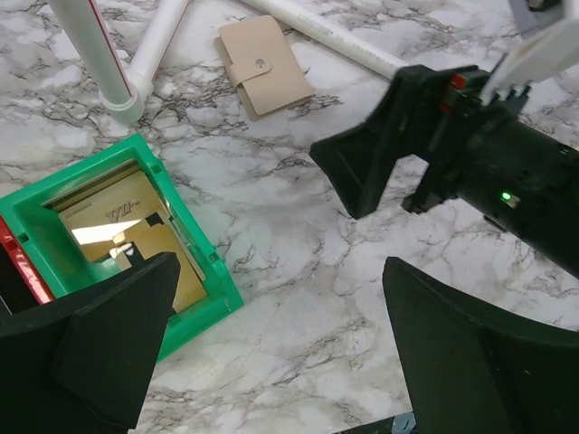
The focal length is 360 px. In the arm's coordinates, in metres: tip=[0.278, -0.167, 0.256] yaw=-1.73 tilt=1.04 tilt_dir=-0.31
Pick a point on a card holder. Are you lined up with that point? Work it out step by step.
Card holder: pixel (266, 74)
Going straight down, the gripper lands at: (229, 271)
Offset right in the picture: about 0.033 m
Offset up in the picture: about 0.217 m
Picture right, in the arm's axes = (cos(yaw), sin(yaw)) = (cos(-1.73), sin(-1.73)) = (-0.159, -0.987)
Picture up, in the arm's axes = (-sin(yaw), cos(yaw)) = (0.987, -0.159)
Move = offset right * picture right + offset up * picture up = 0.033 * (-0.159, -0.987) + 0.217 * (0.987, -0.159) = (0.209, -0.067) m
Goal = tip + move = (0.278, -0.167) + (0.209, -0.067) = (0.487, -0.234) m
Length of the move = sqrt(0.209^2 + (-0.067)^2) = 0.219 m
Lined up (within 0.02 m)? 0.219 >= 0.02, so no
